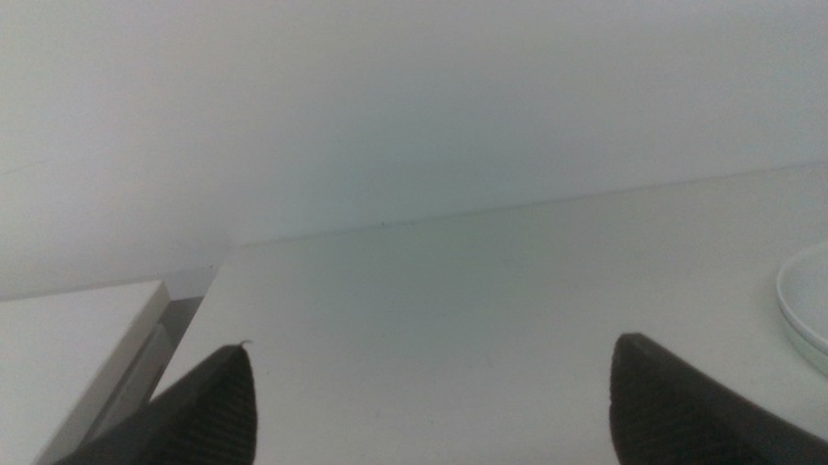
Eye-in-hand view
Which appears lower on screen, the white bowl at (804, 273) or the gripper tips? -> the gripper tips
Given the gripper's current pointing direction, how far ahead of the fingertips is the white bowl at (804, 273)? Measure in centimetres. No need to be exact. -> 29 cm
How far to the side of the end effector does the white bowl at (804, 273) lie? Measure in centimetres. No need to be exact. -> 29 cm to the right
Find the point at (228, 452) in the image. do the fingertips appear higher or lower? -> higher
